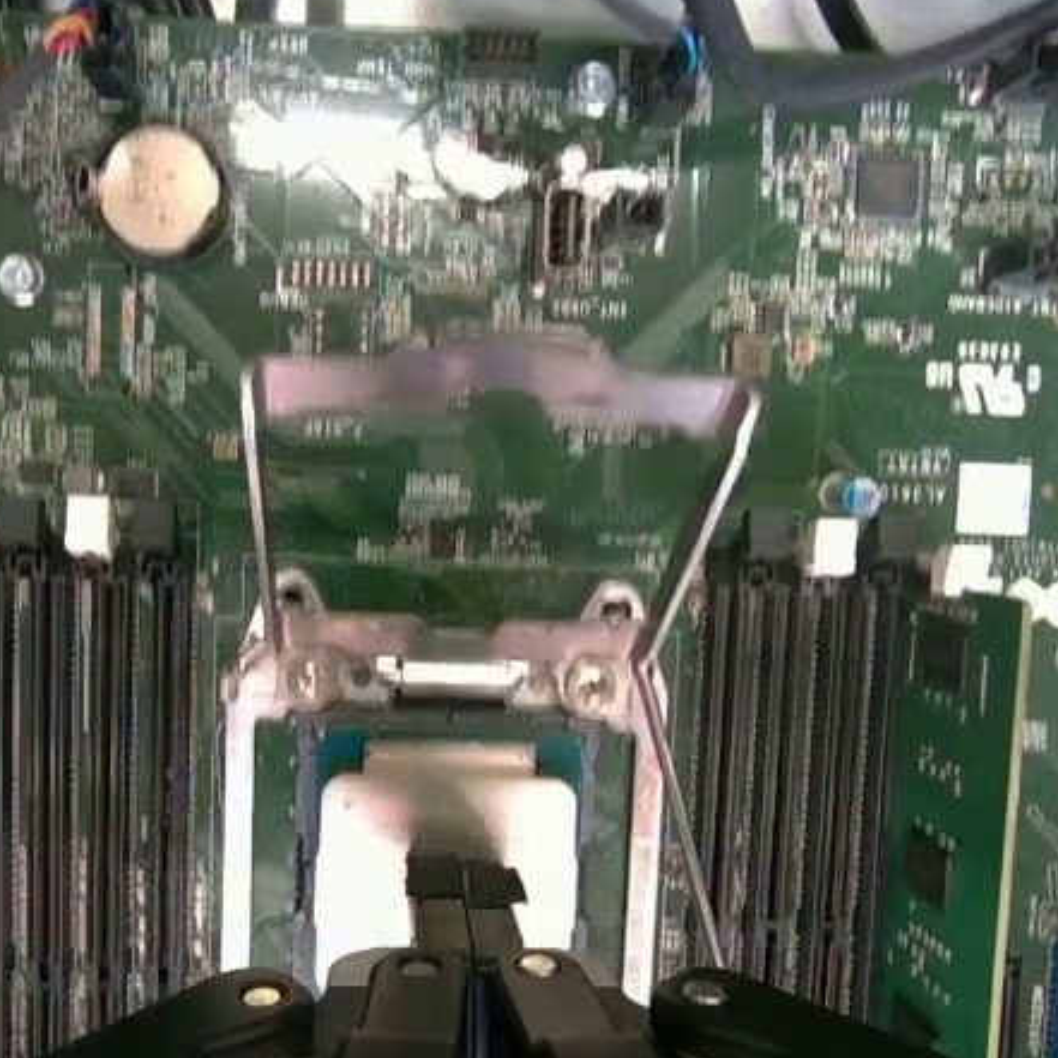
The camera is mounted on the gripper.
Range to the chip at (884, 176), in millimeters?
Looks like 163 millimeters.
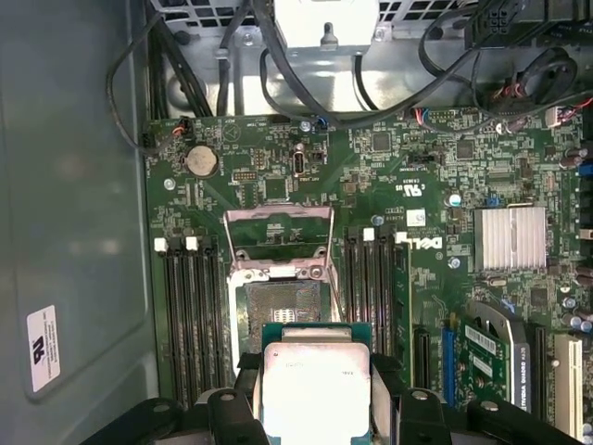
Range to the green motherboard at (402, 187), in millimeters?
Looks like 256 millimeters.
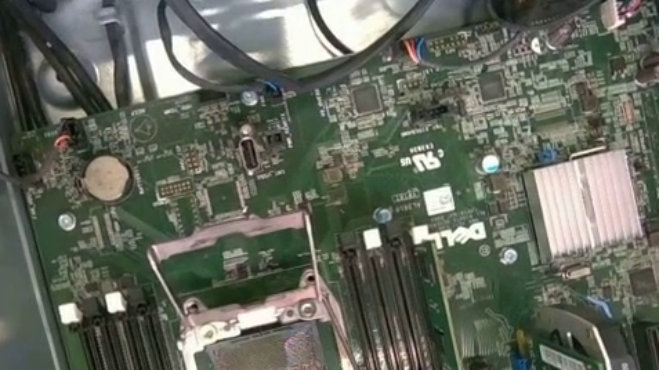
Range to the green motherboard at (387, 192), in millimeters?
Looks like 256 millimeters.
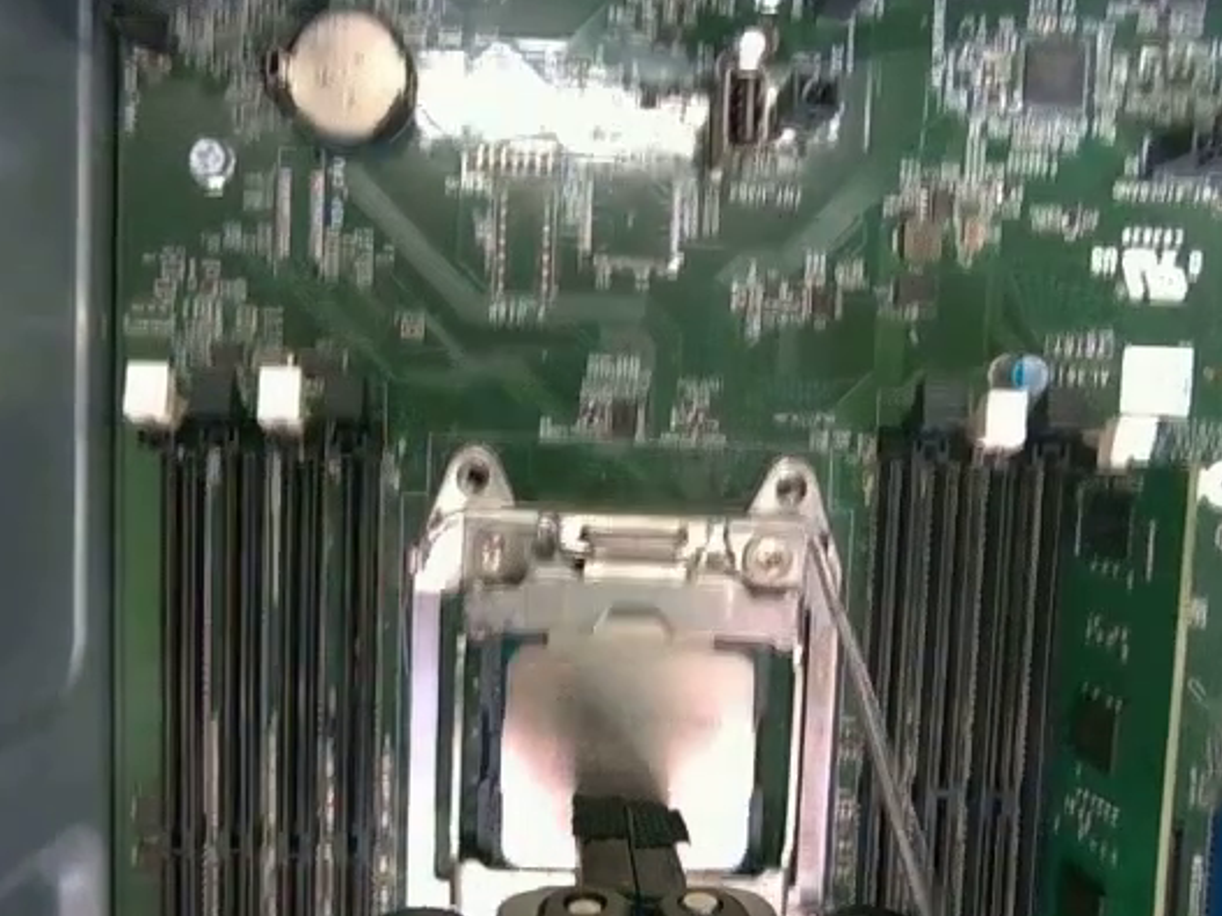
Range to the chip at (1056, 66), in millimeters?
Looks like 162 millimeters.
